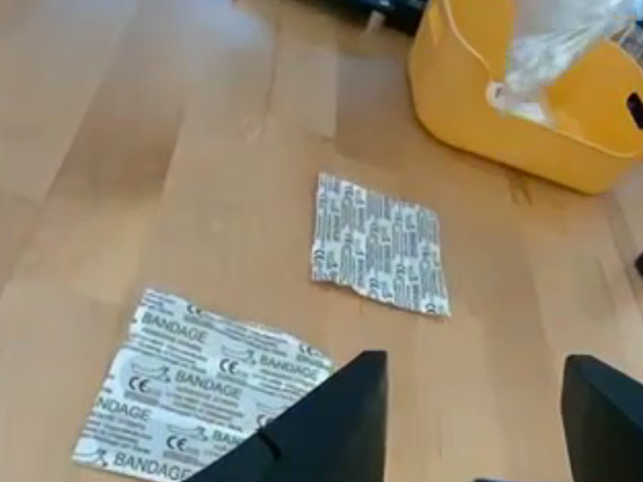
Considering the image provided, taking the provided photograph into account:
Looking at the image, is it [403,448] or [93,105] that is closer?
[403,448]

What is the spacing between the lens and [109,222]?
1.081ft

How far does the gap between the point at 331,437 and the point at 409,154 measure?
1.337ft

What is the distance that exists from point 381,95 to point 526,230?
0.151 m

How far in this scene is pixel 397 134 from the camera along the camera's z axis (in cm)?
47.8

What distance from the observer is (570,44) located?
302 mm

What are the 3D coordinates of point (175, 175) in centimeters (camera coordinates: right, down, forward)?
(-7.5, -3.4, 36.7)

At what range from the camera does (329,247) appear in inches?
14.68

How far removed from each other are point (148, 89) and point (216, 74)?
5.1 centimetres

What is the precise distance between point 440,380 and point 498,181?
0.668 ft

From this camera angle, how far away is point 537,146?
1.582ft

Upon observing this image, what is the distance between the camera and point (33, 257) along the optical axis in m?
0.303

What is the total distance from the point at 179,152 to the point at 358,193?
10.7cm

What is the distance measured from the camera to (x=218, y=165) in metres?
0.385

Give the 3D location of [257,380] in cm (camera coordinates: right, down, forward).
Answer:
(-2.7, 6.2, 29.9)

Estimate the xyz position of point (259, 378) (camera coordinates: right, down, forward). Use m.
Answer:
(-0.026, 0.061, 0.301)

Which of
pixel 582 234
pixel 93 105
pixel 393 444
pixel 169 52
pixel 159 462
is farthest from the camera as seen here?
pixel 582 234

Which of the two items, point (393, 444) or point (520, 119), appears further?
point (520, 119)

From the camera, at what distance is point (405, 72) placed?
0.546 meters

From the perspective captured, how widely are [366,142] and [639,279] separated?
0.231 meters

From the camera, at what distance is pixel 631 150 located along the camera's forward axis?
1.683 ft

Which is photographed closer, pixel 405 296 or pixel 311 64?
pixel 405 296

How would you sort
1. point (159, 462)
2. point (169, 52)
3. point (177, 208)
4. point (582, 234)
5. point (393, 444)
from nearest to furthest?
point (159, 462)
point (393, 444)
point (177, 208)
point (169, 52)
point (582, 234)
